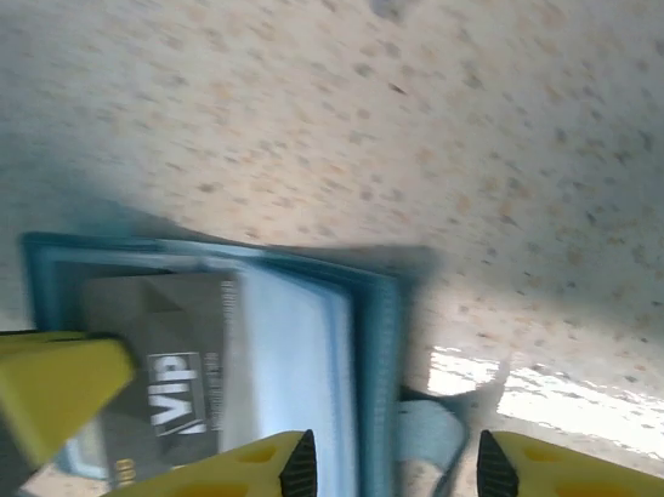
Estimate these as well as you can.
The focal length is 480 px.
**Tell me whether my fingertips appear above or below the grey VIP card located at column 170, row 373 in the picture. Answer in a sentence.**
The fingertips appear below the grey VIP card located at column 170, row 373 in the picture.

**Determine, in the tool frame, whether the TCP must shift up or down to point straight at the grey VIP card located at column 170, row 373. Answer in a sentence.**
For pointing at the grey VIP card located at column 170, row 373, the required vertical shift in the gripper frame is down.

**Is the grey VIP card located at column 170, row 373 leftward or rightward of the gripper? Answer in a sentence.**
Measured against the claw, the grey VIP card located at column 170, row 373 lies left.

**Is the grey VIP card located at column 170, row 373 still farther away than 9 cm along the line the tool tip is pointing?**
No

